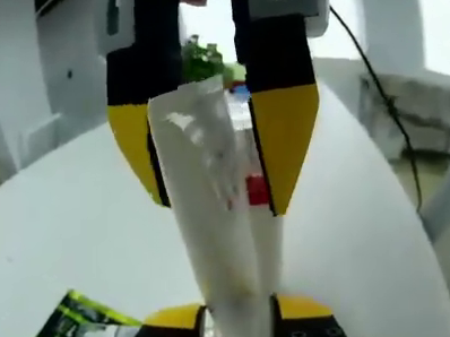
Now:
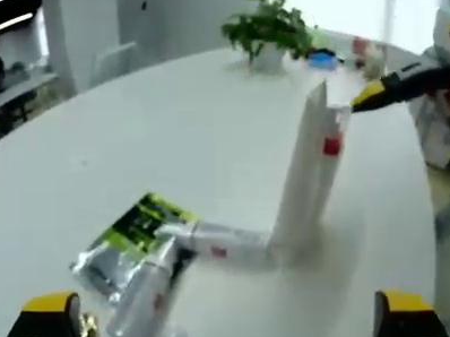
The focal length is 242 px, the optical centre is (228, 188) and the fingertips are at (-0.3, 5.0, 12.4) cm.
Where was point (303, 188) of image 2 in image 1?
[218, 254]
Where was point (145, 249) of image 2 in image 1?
out of view
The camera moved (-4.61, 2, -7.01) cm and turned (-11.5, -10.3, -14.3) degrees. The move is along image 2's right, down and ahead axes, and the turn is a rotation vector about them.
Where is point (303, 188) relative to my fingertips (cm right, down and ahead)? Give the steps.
Same point in image 1: (218, 254)
Lens distortion: small
Without the rotation = (218, 254) rotated by (11.5, 10.3, 14.3) degrees = (251, 205)
Shift in x = 251 - 303 = -52 px
Pixels from centre = 251 - 228 = 23 px
Depth = (focal length × move right - pixels from centre × move ahead) / shift = (242 × (-4.61) - 23 × (-7.01)) / (-52) = (-1115.62 - (-161.23)) / (-52) = -954.39 / (-52) = 18.4 cm
Right of the camera ≈ 5.9 cm
Down from the camera ≈ 0.0 cm
Offset = (right, down, depth) - fingertips = (5.9, 0.0, 18.4) - (-0.3, 5.0, 12.4) = (6.2, -5.0, 6.0) cm
Between the fingers? no
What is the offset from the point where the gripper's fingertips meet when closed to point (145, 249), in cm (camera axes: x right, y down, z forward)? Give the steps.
Same point in image 1: out of view, so can't triangulate
Depth ≈ 26.3 cm
Right of the camera ≈ -9.7 cm
Down from the camera ≈ 7.1 cm
Offset = (right, down, depth) - fingertips = (-9.7, 7.1, 26.3) - (-0.3, 5.0, 12.4) = (-9.4, 2.1, 13.9) cm
Between the fingers? no
